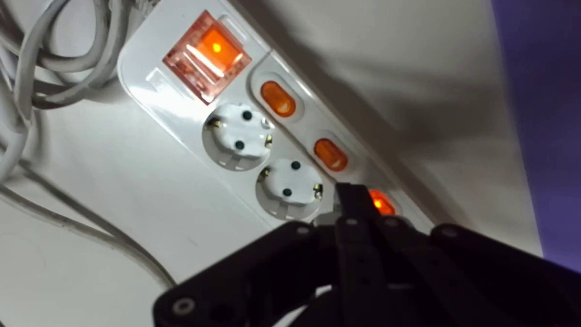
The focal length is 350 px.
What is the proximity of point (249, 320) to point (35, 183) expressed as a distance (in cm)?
24.7

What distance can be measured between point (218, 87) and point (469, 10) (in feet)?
0.480

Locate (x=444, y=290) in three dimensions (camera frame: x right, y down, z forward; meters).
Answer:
(0.038, 0.031, 0.086)

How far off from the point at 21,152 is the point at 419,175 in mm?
265

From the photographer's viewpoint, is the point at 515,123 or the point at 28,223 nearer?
the point at 515,123

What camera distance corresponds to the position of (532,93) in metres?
0.212

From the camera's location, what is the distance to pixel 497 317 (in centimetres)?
7.5

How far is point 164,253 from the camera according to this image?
0.274 meters

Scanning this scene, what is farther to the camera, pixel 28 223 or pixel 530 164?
pixel 28 223

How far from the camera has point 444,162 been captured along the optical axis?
0.757 ft

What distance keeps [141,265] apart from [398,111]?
21.8 centimetres

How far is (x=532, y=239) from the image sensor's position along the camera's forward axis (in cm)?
24.4

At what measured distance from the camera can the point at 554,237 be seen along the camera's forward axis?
0.793 feet

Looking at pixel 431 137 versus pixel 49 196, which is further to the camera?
pixel 49 196

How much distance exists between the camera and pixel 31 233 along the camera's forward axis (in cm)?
27.7

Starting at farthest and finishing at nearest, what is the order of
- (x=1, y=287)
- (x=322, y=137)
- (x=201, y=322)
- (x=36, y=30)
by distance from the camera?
(x=1, y=287)
(x=36, y=30)
(x=322, y=137)
(x=201, y=322)

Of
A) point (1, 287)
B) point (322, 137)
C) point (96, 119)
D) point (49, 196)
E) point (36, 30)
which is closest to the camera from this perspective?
point (322, 137)

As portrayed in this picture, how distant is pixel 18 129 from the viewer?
17.5 cm

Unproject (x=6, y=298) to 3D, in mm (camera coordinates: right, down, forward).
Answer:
(-244, 116, 302)

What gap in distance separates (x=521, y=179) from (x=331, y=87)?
13.8 cm

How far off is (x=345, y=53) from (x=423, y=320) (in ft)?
0.542

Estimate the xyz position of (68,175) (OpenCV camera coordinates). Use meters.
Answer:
(-0.163, 0.009, 0.257)

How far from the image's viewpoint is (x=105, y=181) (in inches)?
10.11
